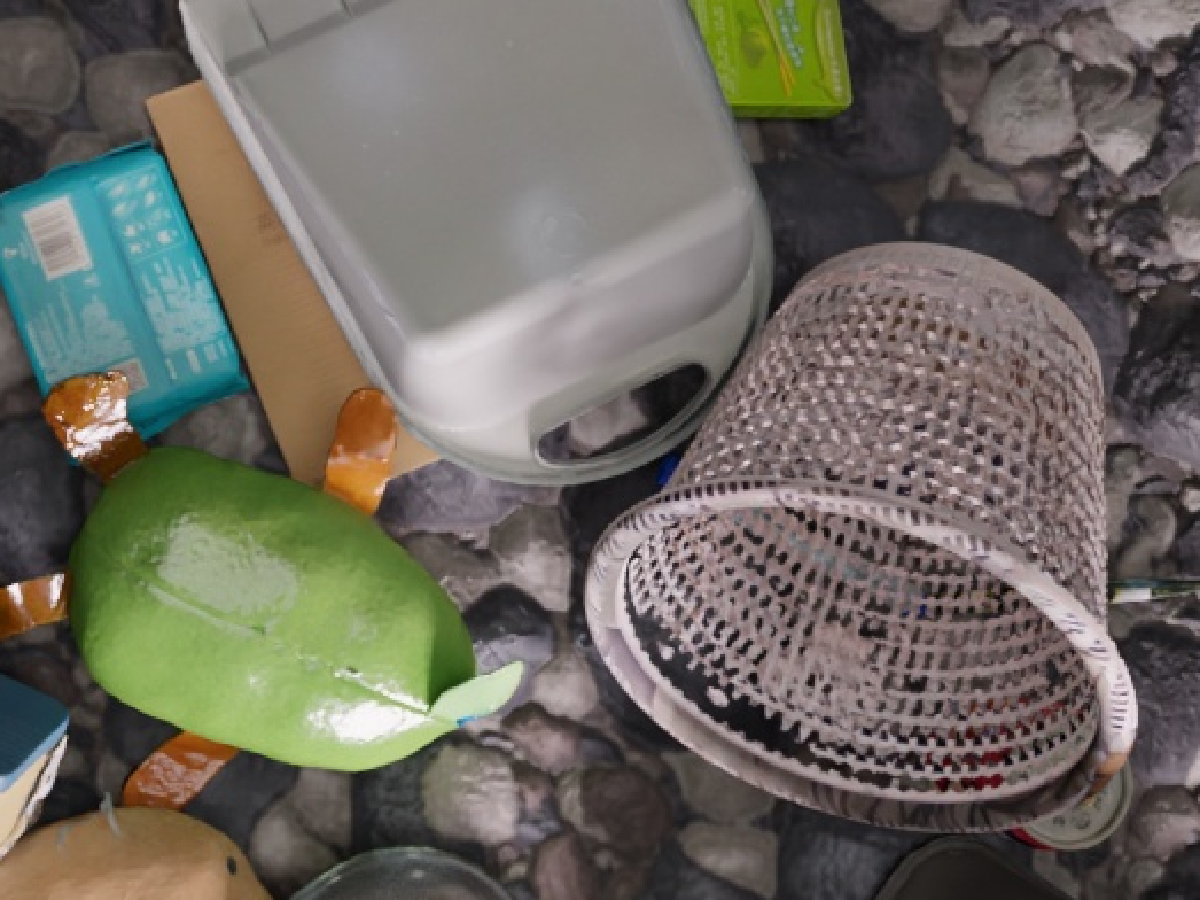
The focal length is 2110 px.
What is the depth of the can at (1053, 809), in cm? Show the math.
Edge pixels: (935, 830), (1127, 762)
True size ~ 9.5 cm
Size in the image = sqrt((1127 - 935)**2 + (830 - 762)**2) = 204 px
Depth = focal length * true size / size in the image = 2110 * 9.5 / 204 = 98.3 cm
